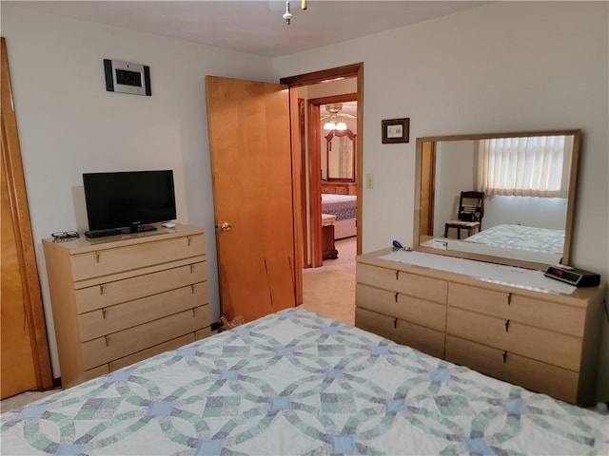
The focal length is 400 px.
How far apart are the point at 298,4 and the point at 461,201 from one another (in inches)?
63.6

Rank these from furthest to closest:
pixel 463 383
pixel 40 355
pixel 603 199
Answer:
pixel 40 355
pixel 603 199
pixel 463 383

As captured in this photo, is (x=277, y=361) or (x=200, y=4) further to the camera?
(x=200, y=4)

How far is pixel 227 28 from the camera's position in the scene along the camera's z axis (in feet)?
9.07

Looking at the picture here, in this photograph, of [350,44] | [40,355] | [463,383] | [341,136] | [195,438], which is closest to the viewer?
[195,438]

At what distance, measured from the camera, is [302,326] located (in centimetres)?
196

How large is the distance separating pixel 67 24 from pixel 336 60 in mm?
1873

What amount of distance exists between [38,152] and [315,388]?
7.26 ft

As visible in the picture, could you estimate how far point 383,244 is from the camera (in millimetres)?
3129

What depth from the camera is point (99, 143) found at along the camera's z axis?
271 centimetres

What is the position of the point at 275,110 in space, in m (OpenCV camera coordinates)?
(-0.26, -1.04, 3.57)

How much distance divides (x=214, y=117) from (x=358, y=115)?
3.70 ft

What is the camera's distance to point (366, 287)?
2676mm

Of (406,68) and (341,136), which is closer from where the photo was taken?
(406,68)

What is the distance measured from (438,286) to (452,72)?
4.53 feet

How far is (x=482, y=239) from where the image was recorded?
2582mm

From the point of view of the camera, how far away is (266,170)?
141 inches

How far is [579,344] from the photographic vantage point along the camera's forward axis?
1.85m

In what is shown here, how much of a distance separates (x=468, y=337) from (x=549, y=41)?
1.68 metres

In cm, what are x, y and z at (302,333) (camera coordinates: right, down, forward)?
(-1, 49, 187)

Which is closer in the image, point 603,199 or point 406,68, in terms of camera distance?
point 603,199

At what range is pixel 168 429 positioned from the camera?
1.24m

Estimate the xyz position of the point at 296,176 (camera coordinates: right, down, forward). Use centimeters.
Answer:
(-8, -50, 385)
